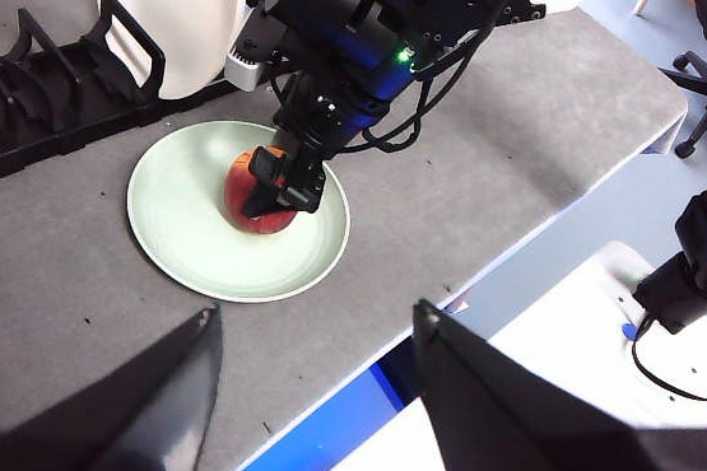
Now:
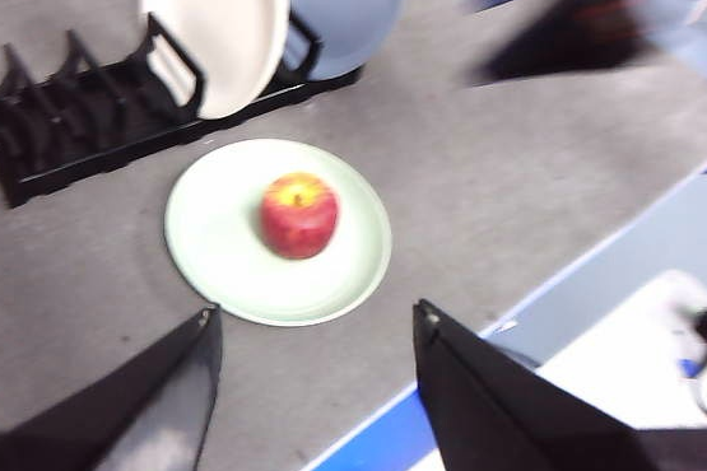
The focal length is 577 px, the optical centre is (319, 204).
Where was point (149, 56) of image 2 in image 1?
[104, 37]
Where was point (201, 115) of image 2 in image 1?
[159, 96]
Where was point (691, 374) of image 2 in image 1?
[631, 337]
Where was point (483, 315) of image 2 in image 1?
[441, 287]
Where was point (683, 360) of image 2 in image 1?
[625, 325]
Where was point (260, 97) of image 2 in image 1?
[219, 78]
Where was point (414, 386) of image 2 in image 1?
[375, 358]
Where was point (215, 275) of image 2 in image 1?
[178, 255]
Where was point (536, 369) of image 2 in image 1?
[491, 338]
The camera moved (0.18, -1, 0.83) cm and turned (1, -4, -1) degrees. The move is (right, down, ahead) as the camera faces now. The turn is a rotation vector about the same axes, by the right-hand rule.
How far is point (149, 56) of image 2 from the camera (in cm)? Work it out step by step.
Same point in image 1: (104, 37)
Lens distortion: small
Without the rotation = (104, 37) rotated by (-1, 4, 1) degrees = (152, 48)
Parallax in y = 48 - 56 = -8 px, too small to triangulate
Estimated depth ≈ 60.3 cm
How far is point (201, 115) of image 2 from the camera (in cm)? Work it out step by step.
Same point in image 1: (159, 96)
Lens distortion: small
Without the rotation = (159, 96) rotated by (-1, 4, 1) degrees = (204, 106)
Parallax in y = 106 - 115 = -9 px, too small to triangulate
Estimated depth ≈ 56.8 cm
